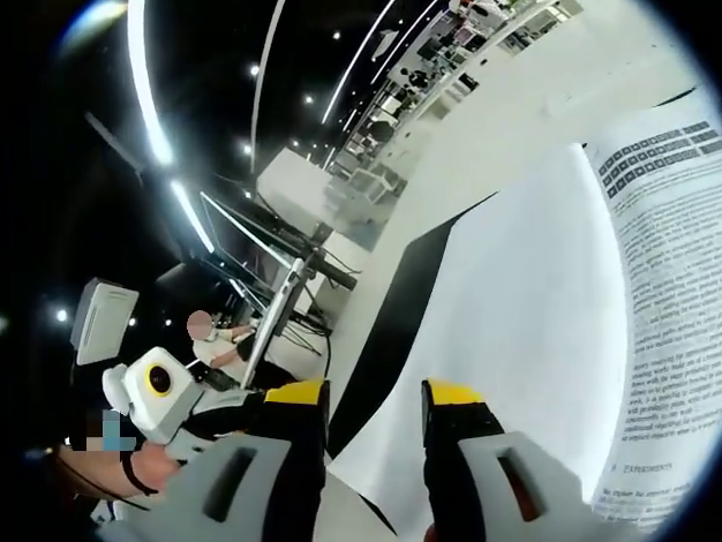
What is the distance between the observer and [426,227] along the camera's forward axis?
358mm

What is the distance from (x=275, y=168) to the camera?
13.939ft

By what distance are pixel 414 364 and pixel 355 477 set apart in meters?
0.122

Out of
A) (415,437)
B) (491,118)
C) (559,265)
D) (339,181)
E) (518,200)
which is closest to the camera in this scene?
(559,265)

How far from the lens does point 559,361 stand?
84 millimetres

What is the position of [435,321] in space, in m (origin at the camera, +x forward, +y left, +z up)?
(0.211, -0.067, -0.045)

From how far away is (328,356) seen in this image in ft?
1.391

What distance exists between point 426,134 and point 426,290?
239.7 centimetres

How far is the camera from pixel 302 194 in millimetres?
4190

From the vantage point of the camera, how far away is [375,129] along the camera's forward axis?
416.7 cm

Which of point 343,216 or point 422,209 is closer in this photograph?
point 422,209

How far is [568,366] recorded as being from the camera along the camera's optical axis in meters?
0.078

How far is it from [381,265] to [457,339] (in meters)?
0.290

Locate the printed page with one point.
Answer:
(672,285)

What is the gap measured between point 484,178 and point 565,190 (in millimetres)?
154

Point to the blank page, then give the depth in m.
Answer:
(511, 330), 0.128 m

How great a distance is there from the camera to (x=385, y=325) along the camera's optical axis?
29.5 cm

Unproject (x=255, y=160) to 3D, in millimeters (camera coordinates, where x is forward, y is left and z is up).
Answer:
(3906, 1971, 2051)

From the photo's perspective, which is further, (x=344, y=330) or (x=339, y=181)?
(x=339, y=181)
